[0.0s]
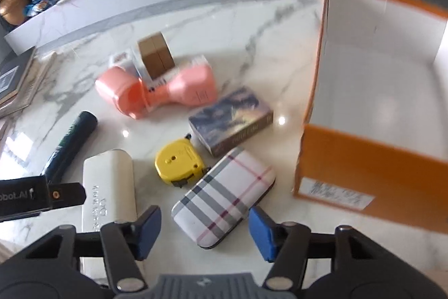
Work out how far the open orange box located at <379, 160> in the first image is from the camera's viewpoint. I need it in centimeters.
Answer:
14.5
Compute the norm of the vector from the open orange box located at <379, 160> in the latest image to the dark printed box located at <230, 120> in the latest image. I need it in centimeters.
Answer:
17.5
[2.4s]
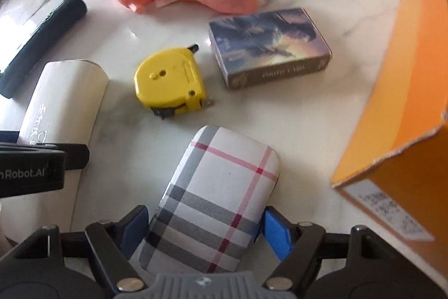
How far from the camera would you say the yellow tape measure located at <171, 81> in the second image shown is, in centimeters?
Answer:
16.1
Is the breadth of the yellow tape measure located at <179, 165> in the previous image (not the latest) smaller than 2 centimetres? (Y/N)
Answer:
N
